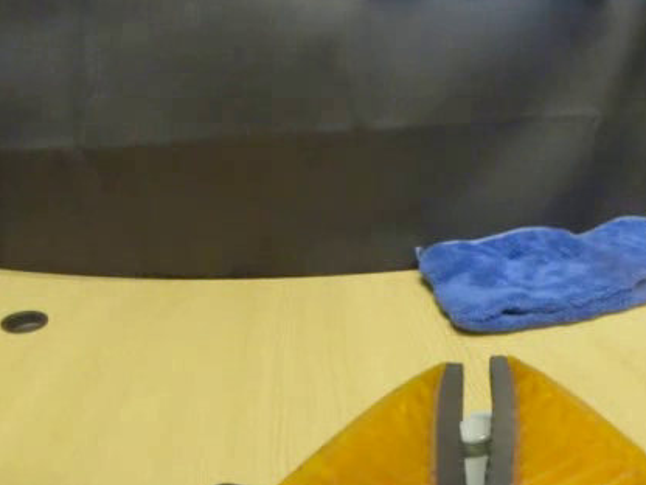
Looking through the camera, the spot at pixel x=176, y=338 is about 49.4 cm away.
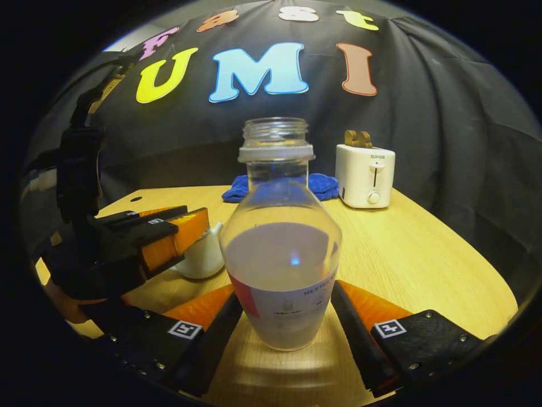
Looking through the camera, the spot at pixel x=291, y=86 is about 48.2 cm away.
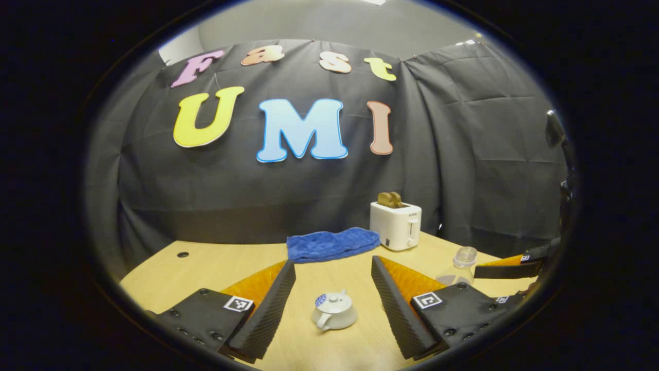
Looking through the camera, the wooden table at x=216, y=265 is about 44.1 cm away.
